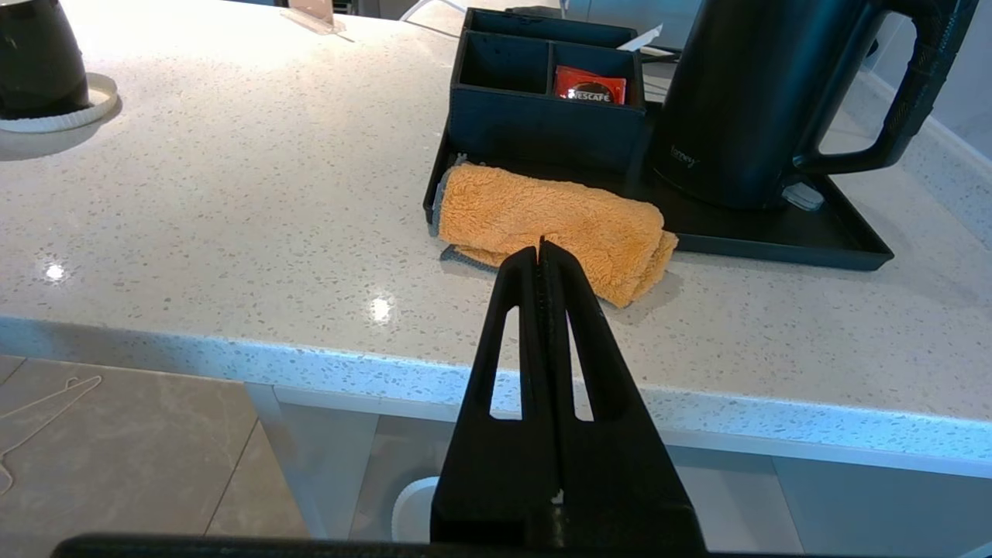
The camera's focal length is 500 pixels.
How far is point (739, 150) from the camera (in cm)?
38.6
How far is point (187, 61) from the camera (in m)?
0.519
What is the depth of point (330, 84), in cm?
51.3
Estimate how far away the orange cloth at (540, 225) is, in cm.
32.5
